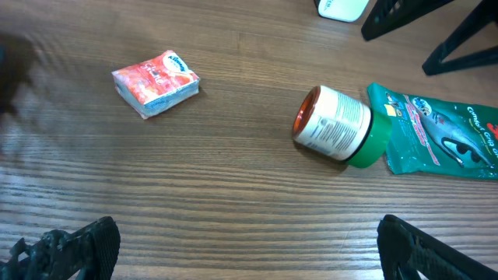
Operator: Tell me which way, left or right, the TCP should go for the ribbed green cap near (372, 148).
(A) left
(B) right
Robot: B
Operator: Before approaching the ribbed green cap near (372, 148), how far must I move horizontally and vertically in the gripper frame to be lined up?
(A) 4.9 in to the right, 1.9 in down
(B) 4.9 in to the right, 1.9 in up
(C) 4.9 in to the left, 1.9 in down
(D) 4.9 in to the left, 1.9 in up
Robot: A
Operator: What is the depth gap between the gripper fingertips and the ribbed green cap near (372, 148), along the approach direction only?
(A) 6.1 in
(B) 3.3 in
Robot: A
